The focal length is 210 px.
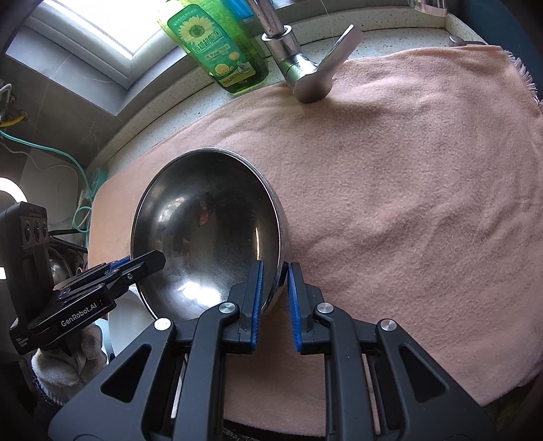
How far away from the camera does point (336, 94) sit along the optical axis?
0.626ft

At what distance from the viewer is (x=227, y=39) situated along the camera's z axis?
7.98 inches

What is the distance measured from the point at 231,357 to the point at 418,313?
0.602 feet

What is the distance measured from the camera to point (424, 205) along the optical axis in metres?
0.138

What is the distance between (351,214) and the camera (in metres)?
0.164

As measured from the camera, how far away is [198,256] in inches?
7.10

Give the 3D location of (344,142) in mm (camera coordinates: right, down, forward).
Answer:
(67, -68, 179)

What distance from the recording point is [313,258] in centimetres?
17.0

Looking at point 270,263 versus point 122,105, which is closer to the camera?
point 270,263

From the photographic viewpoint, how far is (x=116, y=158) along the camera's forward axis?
19.16 inches

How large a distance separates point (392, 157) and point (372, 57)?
0.465ft

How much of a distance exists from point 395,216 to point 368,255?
0.038m

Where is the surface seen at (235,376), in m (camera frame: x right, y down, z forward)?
(-0.039, 0.172, 0.173)

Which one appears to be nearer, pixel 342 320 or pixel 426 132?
pixel 342 320

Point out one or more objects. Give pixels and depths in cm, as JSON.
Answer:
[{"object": "pink towel", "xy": [407, 189], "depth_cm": 14.7}, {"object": "green dish-soap bottle", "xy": [217, 44], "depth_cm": 20.7}, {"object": "large steel bowl", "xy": [207, 233], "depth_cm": 18.3}, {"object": "chrome tap", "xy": [301, 68], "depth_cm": 17.1}]

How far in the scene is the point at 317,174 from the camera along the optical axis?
184mm

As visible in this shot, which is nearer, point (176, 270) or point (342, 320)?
point (342, 320)

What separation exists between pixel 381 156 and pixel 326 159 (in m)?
0.051
